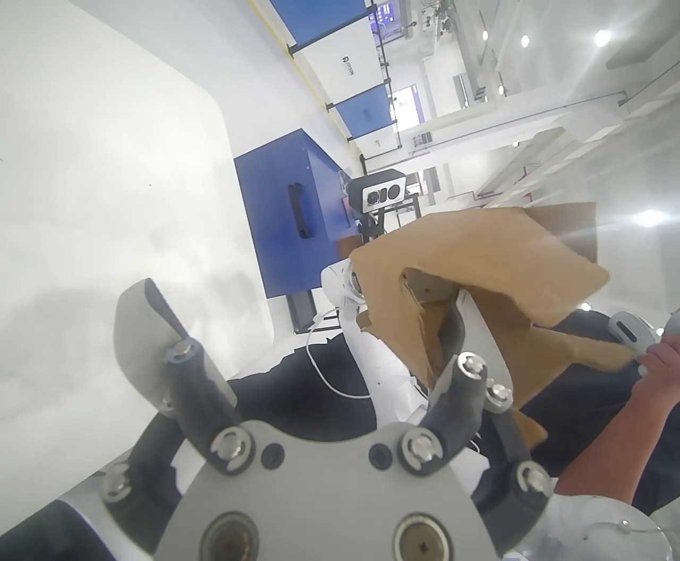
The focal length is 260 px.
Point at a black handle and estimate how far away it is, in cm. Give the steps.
Position in the image: (305, 232)
Edge pixels: (293, 183), (306, 238)
Span in the image = sqrt((306 - 293)^2 + (238 - 183)^2) = 57 px
Physical span ≈ 14.1 cm
Depth = focal length * physical span / span in the image = 260 * 14.1 / 57 = 64.3 cm
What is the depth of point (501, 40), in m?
4.237
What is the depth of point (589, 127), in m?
4.115
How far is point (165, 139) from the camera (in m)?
0.421
